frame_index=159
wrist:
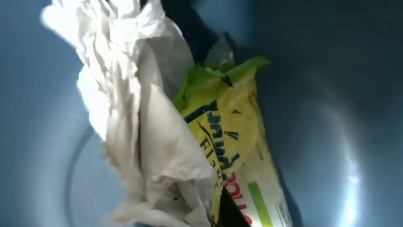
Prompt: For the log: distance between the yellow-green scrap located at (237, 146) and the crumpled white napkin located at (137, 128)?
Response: 0.043m.

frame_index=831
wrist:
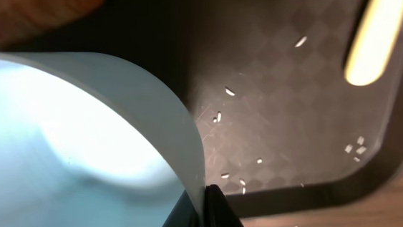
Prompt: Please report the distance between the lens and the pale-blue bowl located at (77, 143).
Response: 0.137m.

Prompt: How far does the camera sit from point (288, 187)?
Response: 0.175m.

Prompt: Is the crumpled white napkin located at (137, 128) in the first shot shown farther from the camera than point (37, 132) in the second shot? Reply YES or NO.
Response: NO.

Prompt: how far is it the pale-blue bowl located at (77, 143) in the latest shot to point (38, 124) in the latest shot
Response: 0.022m.

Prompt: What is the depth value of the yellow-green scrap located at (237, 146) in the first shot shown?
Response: 0.101m.

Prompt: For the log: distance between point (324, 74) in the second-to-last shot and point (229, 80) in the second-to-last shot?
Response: 0.045m.

